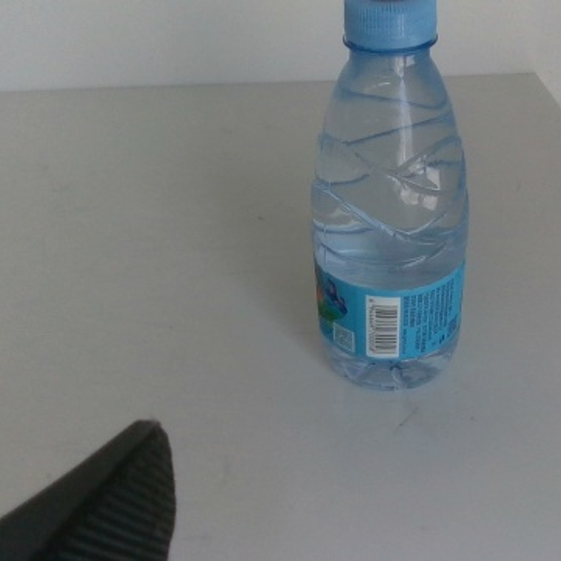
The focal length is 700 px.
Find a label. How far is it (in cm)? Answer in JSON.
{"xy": [384, 324], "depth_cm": 28.7}
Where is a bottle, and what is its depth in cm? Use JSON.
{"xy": [390, 194], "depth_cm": 25.9}
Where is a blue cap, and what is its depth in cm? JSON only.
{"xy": [384, 25], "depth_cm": 23.1}
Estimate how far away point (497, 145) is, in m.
0.525
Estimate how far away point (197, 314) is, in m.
0.366
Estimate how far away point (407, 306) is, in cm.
28.3
